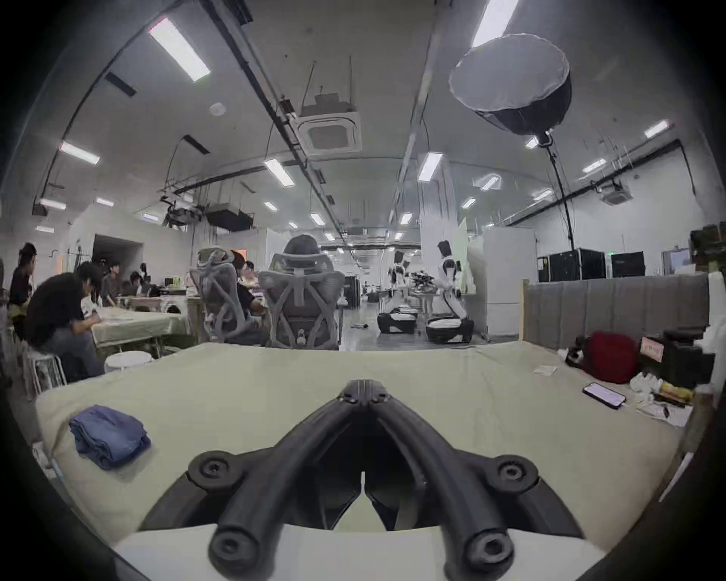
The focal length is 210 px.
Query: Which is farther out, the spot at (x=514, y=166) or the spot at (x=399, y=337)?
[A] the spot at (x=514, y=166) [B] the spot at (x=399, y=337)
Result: [A] the spot at (x=514, y=166)
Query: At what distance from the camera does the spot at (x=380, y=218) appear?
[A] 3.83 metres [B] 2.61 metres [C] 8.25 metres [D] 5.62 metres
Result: [C] 8.25 metres
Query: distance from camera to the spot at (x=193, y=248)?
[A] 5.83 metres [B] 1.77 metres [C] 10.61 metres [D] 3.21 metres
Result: [A] 5.83 metres
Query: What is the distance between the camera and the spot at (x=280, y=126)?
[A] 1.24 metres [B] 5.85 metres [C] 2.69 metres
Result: [C] 2.69 metres
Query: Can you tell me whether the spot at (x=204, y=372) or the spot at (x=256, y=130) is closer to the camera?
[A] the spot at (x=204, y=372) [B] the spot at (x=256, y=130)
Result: [A] the spot at (x=204, y=372)
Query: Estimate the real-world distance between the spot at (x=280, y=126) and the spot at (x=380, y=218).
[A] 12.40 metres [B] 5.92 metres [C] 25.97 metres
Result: [B] 5.92 metres
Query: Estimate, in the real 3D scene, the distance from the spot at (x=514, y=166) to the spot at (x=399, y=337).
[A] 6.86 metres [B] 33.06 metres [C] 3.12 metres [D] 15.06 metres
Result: [A] 6.86 metres
